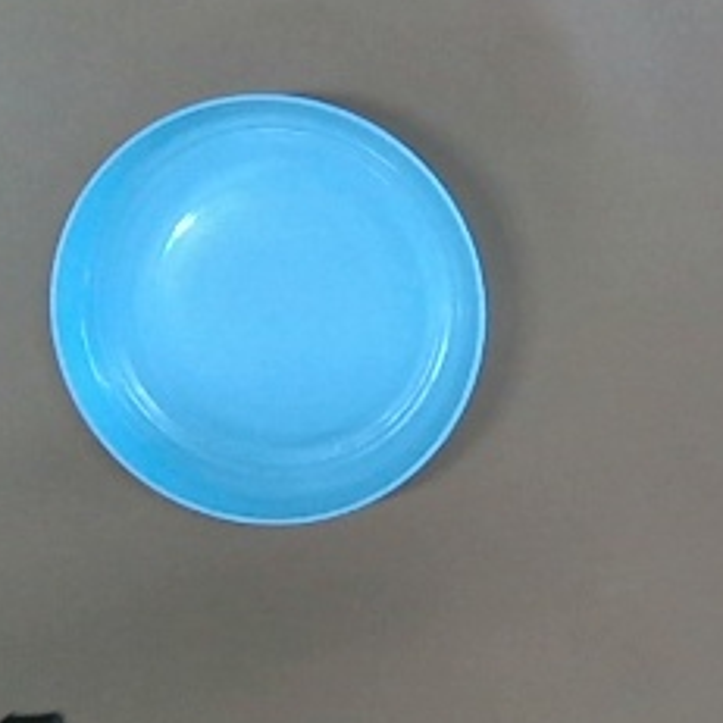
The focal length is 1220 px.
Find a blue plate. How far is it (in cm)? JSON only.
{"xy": [267, 292], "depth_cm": 56.8}
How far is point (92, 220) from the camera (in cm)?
54.8
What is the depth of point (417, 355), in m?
0.569
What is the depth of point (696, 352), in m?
0.573
